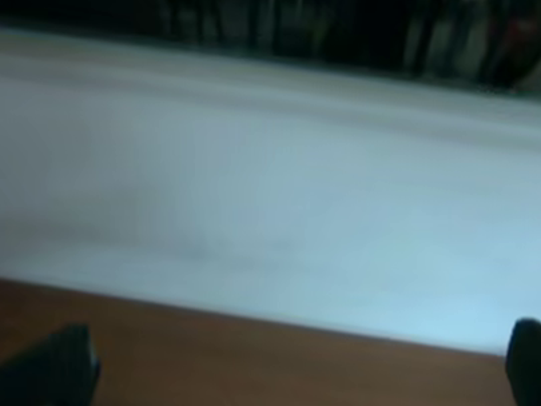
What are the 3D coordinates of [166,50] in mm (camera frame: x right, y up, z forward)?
(-98, 146, 416)

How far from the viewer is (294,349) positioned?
25.20 inches

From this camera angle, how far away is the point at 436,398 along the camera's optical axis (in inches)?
23.10

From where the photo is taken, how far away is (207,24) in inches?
18.97

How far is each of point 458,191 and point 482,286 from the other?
0.17m

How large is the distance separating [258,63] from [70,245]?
397 mm

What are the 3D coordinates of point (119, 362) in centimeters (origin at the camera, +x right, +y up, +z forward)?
(-20.6, -21.9, 62.0)

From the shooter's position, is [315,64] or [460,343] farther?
[460,343]

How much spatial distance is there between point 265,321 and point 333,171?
0.31 metres

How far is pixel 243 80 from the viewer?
41.7 centimetres

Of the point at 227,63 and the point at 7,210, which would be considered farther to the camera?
the point at 7,210

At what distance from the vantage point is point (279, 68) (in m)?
0.40

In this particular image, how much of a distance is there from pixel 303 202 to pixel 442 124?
0.18m

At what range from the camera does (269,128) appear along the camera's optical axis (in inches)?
17.65

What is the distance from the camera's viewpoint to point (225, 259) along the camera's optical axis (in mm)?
598

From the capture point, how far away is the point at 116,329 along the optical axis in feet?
2.15

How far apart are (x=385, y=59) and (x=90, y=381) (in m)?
0.45

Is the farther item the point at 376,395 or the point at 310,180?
the point at 376,395

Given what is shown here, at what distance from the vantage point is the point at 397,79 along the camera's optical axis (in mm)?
402

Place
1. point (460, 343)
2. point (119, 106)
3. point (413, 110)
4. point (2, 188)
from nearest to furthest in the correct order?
1. point (413, 110)
2. point (119, 106)
3. point (2, 188)
4. point (460, 343)

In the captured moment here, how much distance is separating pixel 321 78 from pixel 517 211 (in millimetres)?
270

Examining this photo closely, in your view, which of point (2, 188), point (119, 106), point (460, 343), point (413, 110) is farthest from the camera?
point (460, 343)

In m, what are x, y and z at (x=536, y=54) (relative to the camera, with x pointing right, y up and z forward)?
(0.290, 0.162, 0.443)
